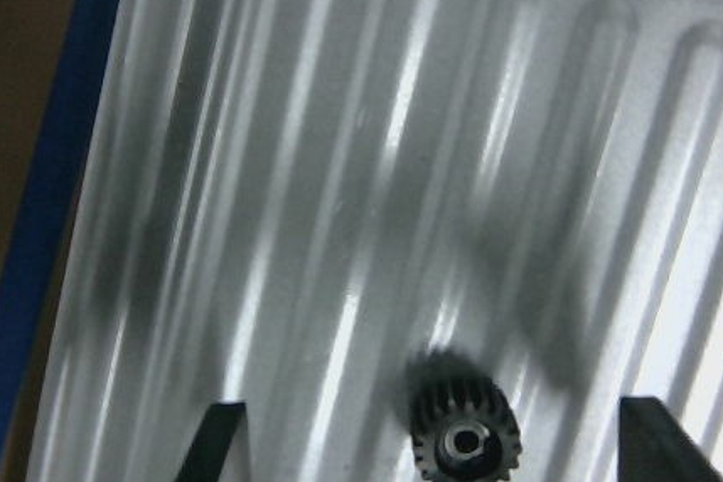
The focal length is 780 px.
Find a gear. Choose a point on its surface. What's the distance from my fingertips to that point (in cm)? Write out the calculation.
Where the fingertips would meet: at (430, 432), depth: about 16.0 cm
Gear: at (464, 428), depth: about 15.5 cm
Forward = object depth - fingertip depth = 15.5 - 16.0 = -0.5 cm
Right of the fingertips: about 0.6 cm
Down from the fingertips: about -0.2 cm
Straight-line distance = sqrt(forward^2 + right^2 + down^2) = sqrt((-0.5)^2 + 0.6^2 + (-0.2)^2) = 0.8 cm
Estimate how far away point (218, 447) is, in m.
0.127
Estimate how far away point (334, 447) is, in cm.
16.5
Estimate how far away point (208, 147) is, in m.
0.157
